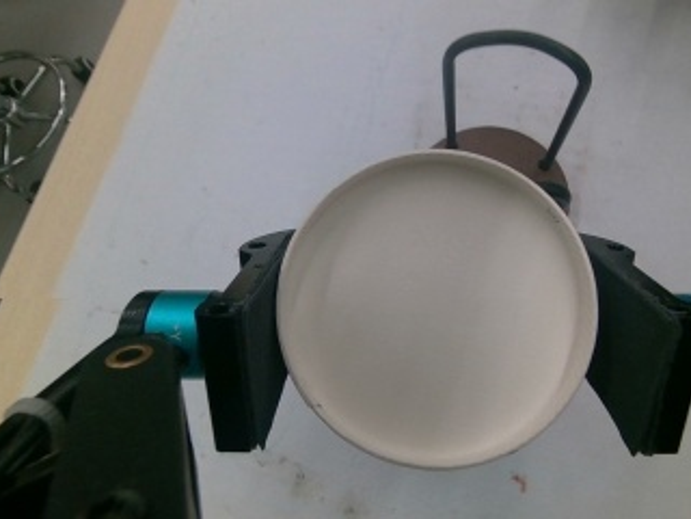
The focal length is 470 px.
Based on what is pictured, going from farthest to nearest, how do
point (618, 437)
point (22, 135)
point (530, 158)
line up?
point (22, 135)
point (530, 158)
point (618, 437)

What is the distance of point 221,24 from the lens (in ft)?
1.394

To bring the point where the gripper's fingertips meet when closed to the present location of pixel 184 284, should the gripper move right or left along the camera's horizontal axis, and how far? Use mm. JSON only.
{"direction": "left", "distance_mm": 137}

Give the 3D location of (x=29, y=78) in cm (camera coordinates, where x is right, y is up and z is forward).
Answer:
(-82.6, 47.4, 129.5)

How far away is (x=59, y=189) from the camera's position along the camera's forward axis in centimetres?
41.1

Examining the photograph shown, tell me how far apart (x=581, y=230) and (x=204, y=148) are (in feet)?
0.960

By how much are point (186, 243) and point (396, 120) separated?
0.184 metres

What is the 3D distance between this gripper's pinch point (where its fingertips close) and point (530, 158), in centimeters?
23.5

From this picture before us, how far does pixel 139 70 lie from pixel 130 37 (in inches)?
1.62

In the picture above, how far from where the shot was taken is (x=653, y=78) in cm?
31.9

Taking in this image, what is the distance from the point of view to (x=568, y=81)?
1.094 ft

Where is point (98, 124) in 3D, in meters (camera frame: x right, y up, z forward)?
(-0.212, 0.116, 0.420)

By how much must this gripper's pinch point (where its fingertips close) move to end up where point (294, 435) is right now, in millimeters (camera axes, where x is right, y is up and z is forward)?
(-53, -107, 195)

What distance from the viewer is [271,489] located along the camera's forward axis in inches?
11.78

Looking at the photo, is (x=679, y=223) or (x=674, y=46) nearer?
(x=679, y=223)

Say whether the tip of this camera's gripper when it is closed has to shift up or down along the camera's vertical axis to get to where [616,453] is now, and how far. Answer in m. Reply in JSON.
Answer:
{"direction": "down", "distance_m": 0.107}

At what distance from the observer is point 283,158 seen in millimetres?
369

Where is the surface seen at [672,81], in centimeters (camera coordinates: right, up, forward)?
(23.6, 12.9, 31.5)

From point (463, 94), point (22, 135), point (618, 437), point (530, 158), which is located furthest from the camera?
point (22, 135)

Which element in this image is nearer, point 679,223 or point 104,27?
point 679,223

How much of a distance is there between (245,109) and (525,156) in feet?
0.745

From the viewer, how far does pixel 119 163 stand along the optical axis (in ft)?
1.297

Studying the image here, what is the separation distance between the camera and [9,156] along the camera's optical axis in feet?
4.075

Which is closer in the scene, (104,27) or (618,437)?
(618,437)

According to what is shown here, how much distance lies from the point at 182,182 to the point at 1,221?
3.817ft

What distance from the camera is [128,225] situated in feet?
1.234

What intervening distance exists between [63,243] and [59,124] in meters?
1.036
